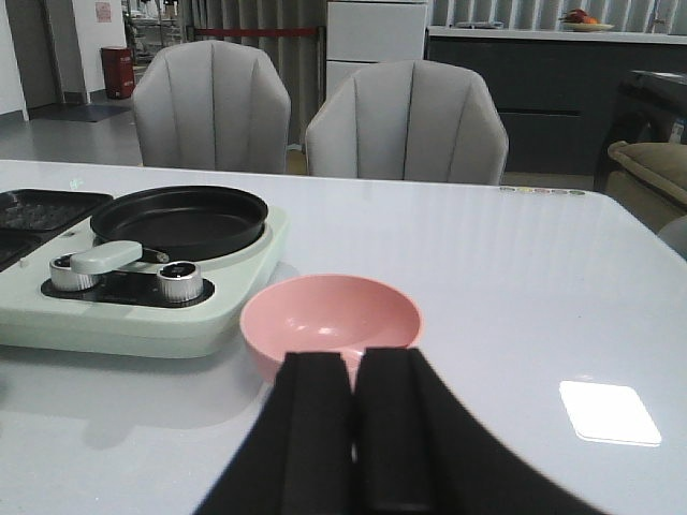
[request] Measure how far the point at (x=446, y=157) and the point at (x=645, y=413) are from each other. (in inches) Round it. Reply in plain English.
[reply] It's about 39in.
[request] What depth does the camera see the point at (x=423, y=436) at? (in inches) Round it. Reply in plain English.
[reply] Close to 3in.
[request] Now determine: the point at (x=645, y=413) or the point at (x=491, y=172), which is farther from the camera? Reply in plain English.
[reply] The point at (x=491, y=172), I'd say.
